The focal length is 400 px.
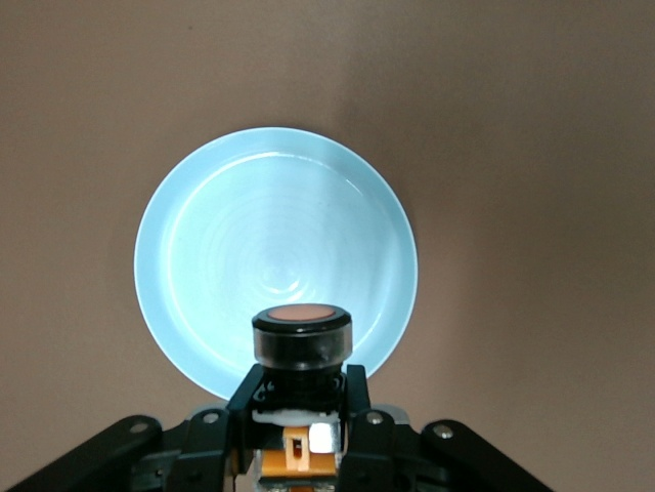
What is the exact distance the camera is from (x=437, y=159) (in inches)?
10.50

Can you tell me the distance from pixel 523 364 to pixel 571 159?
145 mm

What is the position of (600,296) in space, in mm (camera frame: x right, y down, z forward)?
(187, 32, 273)

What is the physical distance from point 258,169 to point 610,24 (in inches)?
9.74

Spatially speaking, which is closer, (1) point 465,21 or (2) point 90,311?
(1) point 465,21

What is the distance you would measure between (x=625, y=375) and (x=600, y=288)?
0.066 meters

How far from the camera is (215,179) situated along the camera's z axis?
263 mm

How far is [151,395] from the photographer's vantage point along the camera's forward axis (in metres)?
0.288

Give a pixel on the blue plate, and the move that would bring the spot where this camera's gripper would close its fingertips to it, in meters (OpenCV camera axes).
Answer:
(206,247), offset (-0.075, -0.064, 0.106)

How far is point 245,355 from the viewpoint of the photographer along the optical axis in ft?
0.910

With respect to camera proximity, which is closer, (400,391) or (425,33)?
(425,33)

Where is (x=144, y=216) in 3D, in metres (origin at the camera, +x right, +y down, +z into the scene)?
(-0.120, -0.022, 0.255)

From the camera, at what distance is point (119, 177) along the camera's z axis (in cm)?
27.3

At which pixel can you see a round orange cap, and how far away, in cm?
(302,313), 14.3 cm

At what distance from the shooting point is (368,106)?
264 mm

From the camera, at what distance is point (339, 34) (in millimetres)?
260

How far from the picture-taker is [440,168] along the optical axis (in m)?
0.267

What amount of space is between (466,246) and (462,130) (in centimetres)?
7.8
